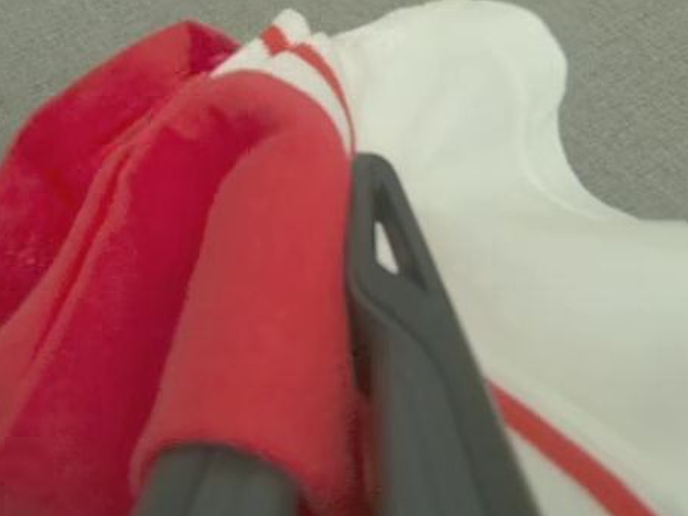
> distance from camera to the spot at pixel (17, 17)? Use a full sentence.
The spot at pixel (17, 17) sits 32.7 cm from the camera.
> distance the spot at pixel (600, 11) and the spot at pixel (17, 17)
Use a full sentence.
The direct distance between the spot at pixel (600, 11) and the spot at pixel (17, 17) works out to 26.4 cm.
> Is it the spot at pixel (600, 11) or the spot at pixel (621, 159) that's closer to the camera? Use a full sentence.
Between the spot at pixel (600, 11) and the spot at pixel (621, 159), the lens is nearest to the spot at pixel (621, 159).
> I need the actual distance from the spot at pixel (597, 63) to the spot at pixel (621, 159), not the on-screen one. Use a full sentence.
distance from the spot at pixel (597, 63) to the spot at pixel (621, 159) is roughly 5.2 cm
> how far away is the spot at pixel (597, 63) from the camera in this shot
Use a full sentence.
From the viewpoint of this photo, the spot at pixel (597, 63) is 31.6 cm away.
